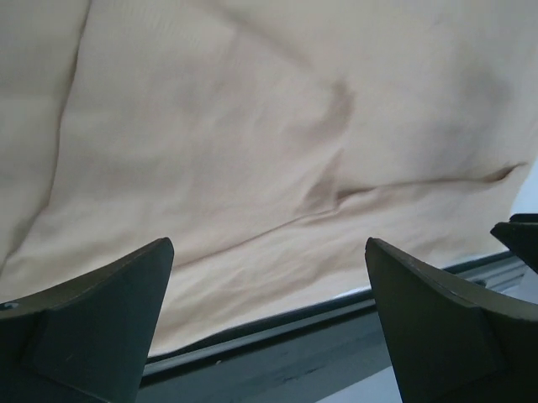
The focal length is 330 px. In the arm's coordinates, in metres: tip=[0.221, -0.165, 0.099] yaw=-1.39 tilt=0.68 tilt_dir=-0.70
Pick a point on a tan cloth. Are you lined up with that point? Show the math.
Tan cloth: at (266, 134)
Going straight down, the gripper lands at: (194, 188)
Error right in the picture ≈ 0.052 m
Error up in the picture ≈ 0.028 m
Picture right, in the arm's axes = (cos(yaw), sin(yaw)) = (cos(-1.39), sin(-1.39)) = (0.180, -0.984)
Picture up, in the arm's axes = (-sin(yaw), cos(yaw)) = (0.984, 0.180)
Move = error right · picture right + error up · picture up = 0.052 · (0.180, -0.984) + 0.028 · (0.984, 0.180) = (0.037, -0.046) m
Target = tip + move = (0.221, -0.165) + (0.037, -0.046) = (0.258, -0.211) m
Distance to move = √(0.037² + (-0.046)²) = 0.059 m
Lined up (within 0.02 m)? 0.059 ≥ 0.02, so no
